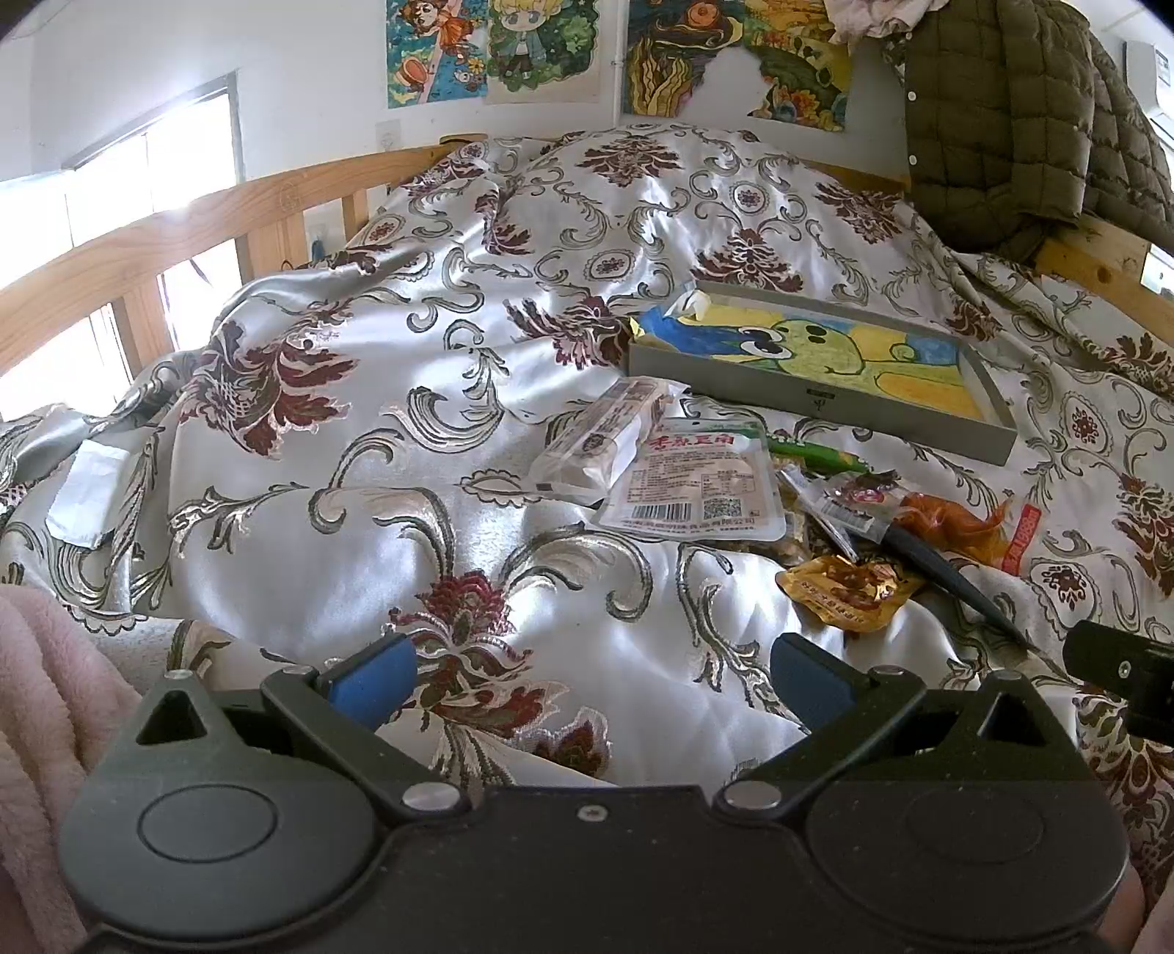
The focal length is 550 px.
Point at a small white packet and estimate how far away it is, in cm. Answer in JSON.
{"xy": [698, 478], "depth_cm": 31.8}
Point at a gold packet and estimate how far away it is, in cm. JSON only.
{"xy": [853, 597], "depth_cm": 26.8}
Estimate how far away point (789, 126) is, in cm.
99.1
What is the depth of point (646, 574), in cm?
25.2
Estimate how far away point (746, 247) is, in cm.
68.8
